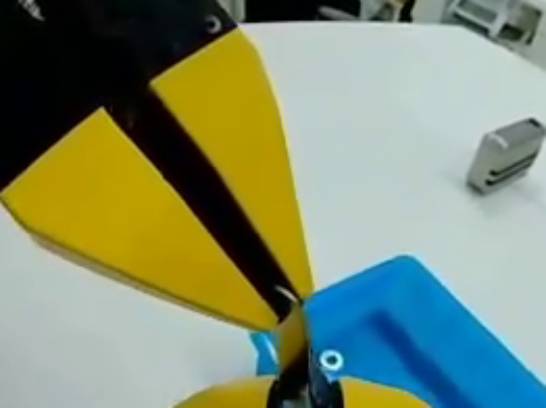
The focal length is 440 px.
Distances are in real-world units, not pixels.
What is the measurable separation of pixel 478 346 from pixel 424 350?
4.3cm

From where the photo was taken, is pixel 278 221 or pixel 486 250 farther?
pixel 486 250

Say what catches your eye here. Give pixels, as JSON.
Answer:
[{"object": "small ring", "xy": [332, 365]}]

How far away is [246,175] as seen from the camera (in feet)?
0.231

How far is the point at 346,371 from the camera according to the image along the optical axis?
0.263m

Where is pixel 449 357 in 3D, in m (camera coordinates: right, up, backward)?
(0.110, -0.100, -0.255)

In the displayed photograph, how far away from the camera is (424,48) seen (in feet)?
2.634

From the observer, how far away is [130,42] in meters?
0.063

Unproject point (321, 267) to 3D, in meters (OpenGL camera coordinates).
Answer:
(0.037, -0.049, -0.335)

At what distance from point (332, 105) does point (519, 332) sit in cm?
35.8

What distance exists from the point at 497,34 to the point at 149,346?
254.7cm

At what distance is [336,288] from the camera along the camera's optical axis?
0.251 m

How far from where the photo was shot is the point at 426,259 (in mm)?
353

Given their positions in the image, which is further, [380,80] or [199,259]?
[380,80]

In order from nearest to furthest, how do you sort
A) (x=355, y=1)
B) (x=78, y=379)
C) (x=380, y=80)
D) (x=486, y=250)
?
(x=78, y=379) → (x=486, y=250) → (x=380, y=80) → (x=355, y=1)

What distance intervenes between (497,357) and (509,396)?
2.8 centimetres

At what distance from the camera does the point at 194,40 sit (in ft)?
0.218

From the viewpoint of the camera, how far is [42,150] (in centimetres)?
5.5
